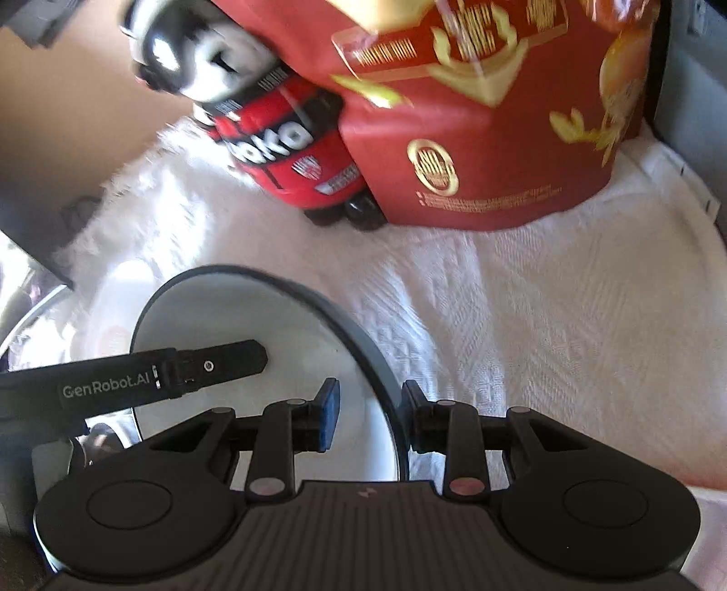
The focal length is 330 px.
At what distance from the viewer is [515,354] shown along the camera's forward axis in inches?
7.89

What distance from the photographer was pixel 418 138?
164 millimetres

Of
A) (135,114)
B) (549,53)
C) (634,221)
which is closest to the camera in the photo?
(549,53)

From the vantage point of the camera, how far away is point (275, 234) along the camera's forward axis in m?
0.302

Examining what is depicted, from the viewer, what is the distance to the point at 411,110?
0.148 m

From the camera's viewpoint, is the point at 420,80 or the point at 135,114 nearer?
the point at 420,80

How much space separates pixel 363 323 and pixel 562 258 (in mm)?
152

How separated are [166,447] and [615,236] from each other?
27.8cm

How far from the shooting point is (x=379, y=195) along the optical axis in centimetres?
23.3

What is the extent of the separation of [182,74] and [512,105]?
0.164 meters

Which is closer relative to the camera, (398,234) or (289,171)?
(289,171)

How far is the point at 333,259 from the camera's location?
27.7cm

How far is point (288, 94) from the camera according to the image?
153 millimetres

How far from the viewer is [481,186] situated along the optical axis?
0.187m

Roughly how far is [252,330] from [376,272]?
0.116 meters

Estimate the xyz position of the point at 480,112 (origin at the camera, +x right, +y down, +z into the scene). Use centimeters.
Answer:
(5.3, -9.0, 13.3)

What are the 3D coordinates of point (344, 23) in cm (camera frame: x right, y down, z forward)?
(-0.9, -11.5, 10.2)

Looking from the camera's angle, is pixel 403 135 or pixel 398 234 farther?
pixel 398 234

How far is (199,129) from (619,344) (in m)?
0.392

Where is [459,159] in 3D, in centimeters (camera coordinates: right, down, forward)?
(5.0, -8.0, 16.8)

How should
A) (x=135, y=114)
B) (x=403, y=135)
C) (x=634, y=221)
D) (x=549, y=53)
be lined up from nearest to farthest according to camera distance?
(x=549, y=53) < (x=403, y=135) < (x=634, y=221) < (x=135, y=114)

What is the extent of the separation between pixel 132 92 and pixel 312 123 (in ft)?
0.794

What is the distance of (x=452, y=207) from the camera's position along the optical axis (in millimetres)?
217
